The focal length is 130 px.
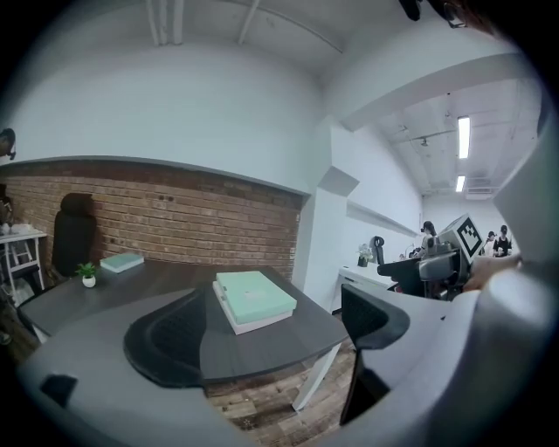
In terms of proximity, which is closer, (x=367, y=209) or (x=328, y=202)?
(x=328, y=202)

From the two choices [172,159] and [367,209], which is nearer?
[172,159]

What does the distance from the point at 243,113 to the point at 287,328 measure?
1.331m

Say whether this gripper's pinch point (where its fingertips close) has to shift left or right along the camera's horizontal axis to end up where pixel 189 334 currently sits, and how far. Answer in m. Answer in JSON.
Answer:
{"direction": "left", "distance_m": 0.070}

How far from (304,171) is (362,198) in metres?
0.907

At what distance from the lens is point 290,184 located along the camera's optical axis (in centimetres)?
101.9

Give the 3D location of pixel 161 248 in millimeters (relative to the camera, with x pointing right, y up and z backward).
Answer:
(-816, -173, -756)

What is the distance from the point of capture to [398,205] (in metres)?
2.061

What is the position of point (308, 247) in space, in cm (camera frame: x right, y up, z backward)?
(27.2, -19.6, -107.0)

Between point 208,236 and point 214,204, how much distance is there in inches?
9.27

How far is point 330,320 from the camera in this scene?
44.9cm

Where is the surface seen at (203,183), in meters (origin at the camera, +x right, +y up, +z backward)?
(-0.527, 0.295, -0.873)

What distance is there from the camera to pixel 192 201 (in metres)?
0.846

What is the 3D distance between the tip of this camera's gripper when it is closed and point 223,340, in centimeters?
38.8

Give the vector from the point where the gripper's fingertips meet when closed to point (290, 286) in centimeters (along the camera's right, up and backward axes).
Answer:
(8.0, -33.0, -64.6)

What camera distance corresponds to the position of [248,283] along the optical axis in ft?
1.844

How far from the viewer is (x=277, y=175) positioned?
0.967 meters

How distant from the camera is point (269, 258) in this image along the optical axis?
1.113 m

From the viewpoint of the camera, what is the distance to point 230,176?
0.949 metres

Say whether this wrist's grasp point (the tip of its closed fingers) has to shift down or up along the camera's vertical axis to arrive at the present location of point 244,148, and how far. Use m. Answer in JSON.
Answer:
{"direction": "up", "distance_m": 0.589}

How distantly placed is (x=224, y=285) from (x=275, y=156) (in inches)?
36.34

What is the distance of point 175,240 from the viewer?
2.636 feet

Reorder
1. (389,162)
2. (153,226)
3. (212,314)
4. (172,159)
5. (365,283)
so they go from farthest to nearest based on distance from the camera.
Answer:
(389,162) → (365,283) → (153,226) → (172,159) → (212,314)

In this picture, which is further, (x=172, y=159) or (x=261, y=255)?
(x=261, y=255)

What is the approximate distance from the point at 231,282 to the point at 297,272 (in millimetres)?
751

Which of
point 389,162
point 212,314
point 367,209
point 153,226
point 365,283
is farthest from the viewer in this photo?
point 389,162

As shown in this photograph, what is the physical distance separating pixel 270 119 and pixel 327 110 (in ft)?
2.380
